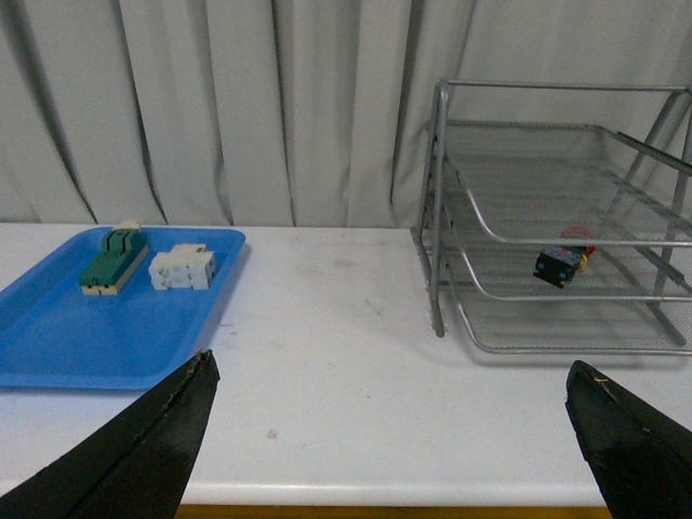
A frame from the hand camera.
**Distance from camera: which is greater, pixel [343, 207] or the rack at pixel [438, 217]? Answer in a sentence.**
The farther one is pixel [343, 207].

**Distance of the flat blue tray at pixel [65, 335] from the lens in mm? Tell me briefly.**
Depth: 503 mm.

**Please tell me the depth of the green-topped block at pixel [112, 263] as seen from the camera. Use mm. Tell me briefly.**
Roughly 582 mm.

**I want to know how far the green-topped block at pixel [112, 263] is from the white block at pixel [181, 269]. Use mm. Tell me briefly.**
Around 101 mm, point to point.

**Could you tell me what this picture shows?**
A white table in front of pale curtains holds a blue tray with two small block-like parts and a metal mesh rack with a dark item that has red and yellow parts, with two black gripper fingers in the foreground.

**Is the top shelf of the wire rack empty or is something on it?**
The top shelf looks empty.

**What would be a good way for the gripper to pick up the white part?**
Grip it gently by opposite sides

